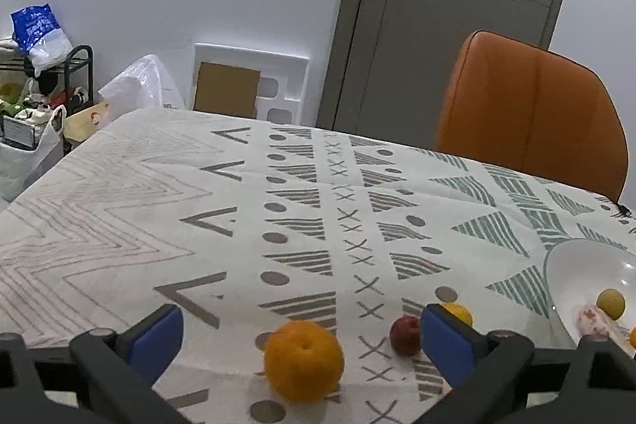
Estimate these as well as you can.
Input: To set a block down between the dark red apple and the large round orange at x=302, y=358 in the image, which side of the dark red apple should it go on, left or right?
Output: left
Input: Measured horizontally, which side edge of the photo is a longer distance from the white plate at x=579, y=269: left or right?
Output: left
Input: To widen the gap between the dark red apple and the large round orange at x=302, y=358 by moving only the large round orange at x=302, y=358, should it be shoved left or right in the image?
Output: left
